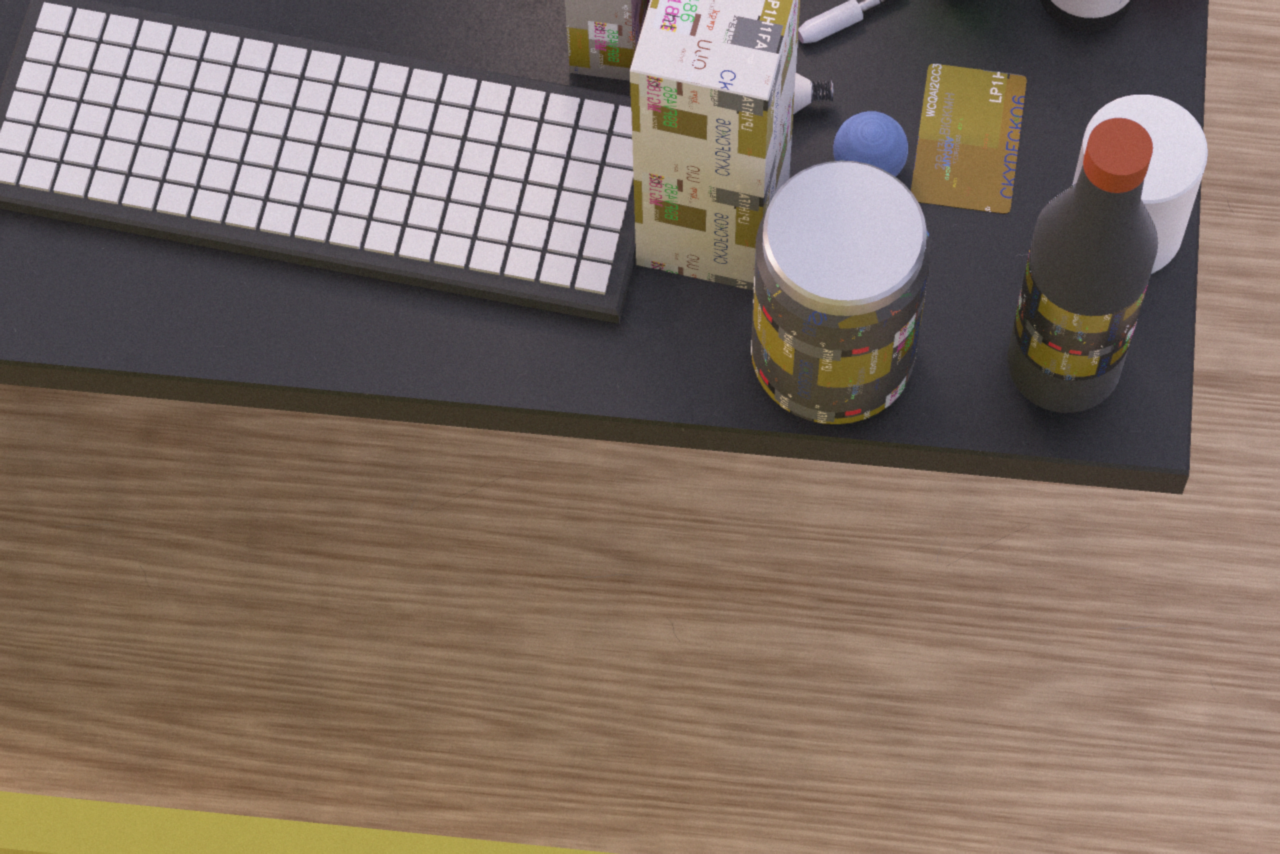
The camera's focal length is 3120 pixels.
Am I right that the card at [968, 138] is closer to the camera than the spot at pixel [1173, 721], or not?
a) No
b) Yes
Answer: b
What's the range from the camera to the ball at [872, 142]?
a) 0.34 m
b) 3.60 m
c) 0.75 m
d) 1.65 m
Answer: d
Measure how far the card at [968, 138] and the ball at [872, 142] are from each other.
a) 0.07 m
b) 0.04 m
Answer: a
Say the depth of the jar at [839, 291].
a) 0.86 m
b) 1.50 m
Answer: b
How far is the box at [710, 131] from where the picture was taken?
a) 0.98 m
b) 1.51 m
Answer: b
